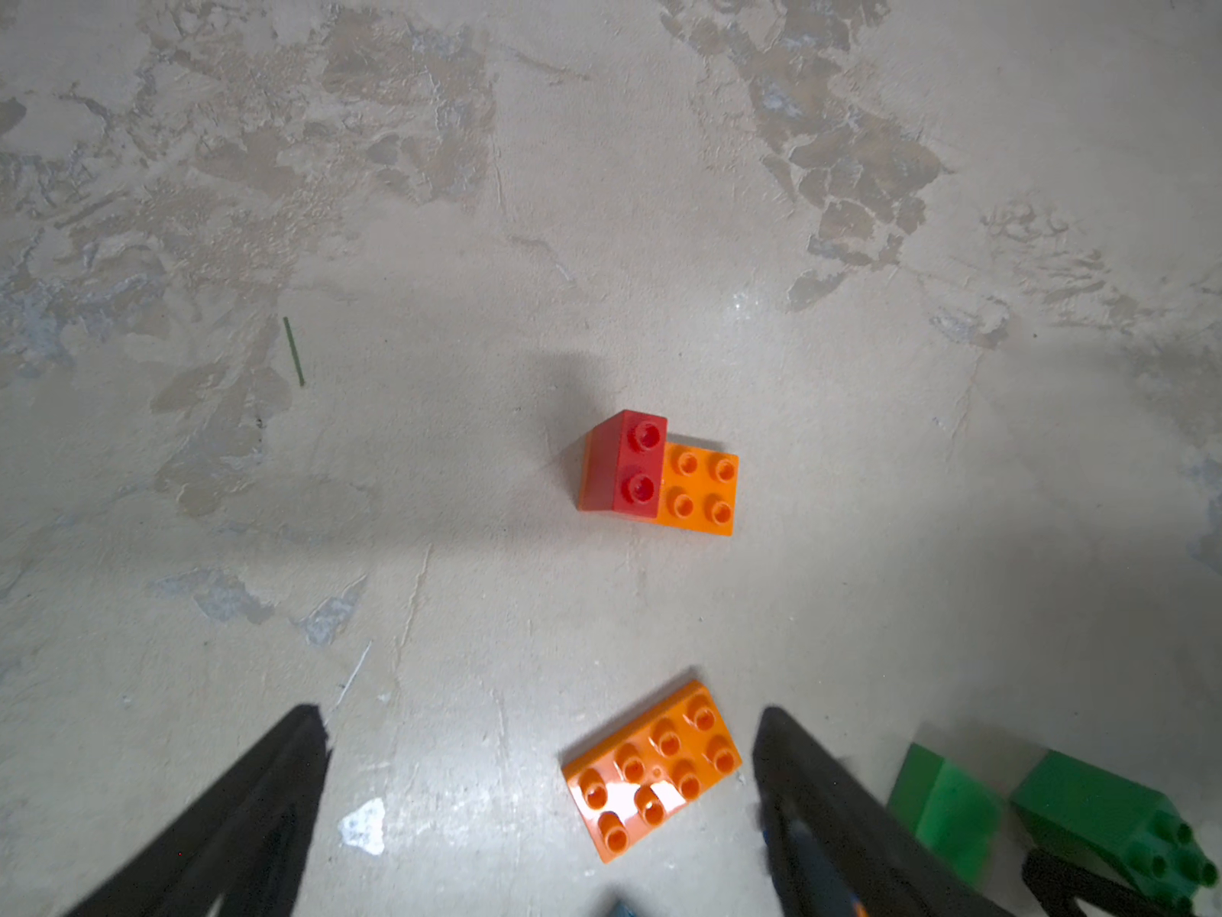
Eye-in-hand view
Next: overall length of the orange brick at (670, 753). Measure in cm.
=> 6.2 cm
